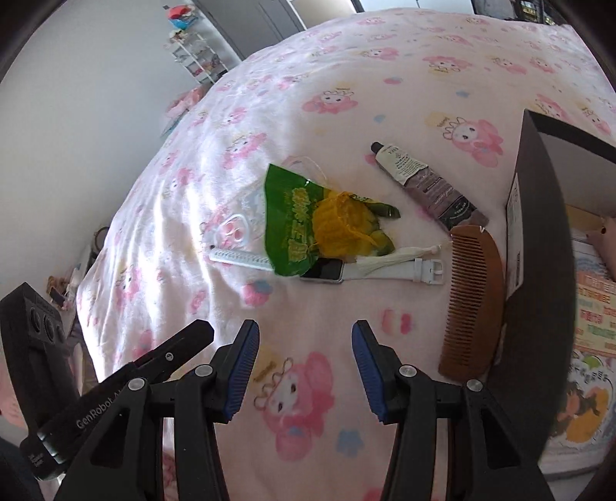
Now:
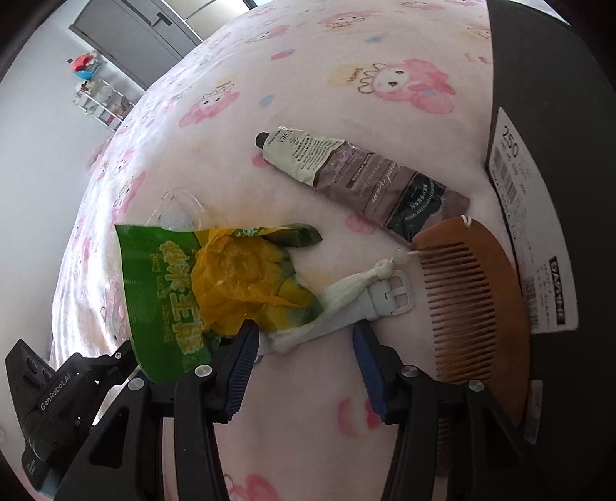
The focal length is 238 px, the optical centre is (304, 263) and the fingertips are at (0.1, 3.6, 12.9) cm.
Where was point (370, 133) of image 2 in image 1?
[443, 166]
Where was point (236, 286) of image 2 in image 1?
[347, 223]
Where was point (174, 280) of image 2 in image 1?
[297, 213]
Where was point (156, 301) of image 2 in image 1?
[284, 220]
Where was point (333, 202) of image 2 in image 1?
[412, 198]
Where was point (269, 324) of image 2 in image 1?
[357, 251]
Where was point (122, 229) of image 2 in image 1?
[276, 168]
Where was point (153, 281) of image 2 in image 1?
[284, 208]
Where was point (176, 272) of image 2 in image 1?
[299, 209]
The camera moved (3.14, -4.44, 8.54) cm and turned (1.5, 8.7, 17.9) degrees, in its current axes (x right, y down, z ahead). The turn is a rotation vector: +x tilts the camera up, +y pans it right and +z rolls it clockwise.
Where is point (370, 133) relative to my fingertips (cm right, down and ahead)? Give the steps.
Match in image 1: (443, 166)
Lens distortion: too large to triangulate
Depth by eye ≈ 12.4 cm
Right of the camera ≈ 4.0 cm
Down from the camera ≈ -7.8 cm
From the fingertips = (right, down, depth) − fingertips = (4.0, -7.8, 12.4) − (0.1, 3.6, 12.9) = (3.9, -11.4, -0.5) cm
Would closing now pinch that exact spot? no
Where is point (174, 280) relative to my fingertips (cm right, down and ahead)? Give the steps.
Match in image 1: (297, 213)
Lens distortion: too large to triangulate
Depth by eye ≈ 13.3 cm
Right of the camera ≈ -8.2 cm
Down from the camera ≈ 1.1 cm
From the fingertips = (right, down, depth) − fingertips = (-8.2, 1.1, 13.3) − (0.1, 3.6, 12.9) = (-8.3, -2.5, 0.4) cm
Would closing now pinch that exact spot? no
